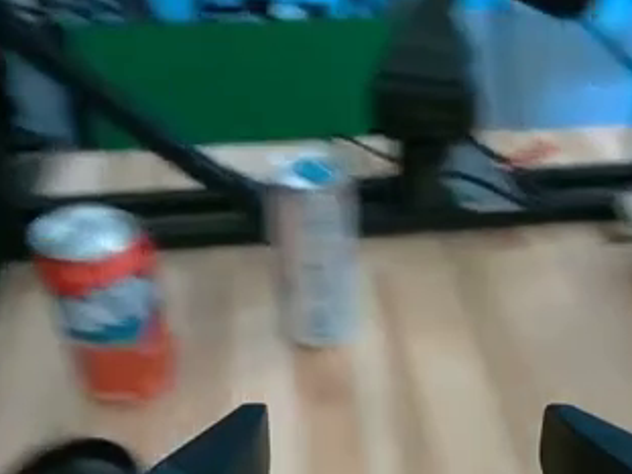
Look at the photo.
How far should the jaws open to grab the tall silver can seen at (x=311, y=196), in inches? Approx. 2.1 in
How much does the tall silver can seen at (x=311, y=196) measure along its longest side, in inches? Approx. 5.3 in
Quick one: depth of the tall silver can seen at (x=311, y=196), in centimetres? Approx. 40.2 cm
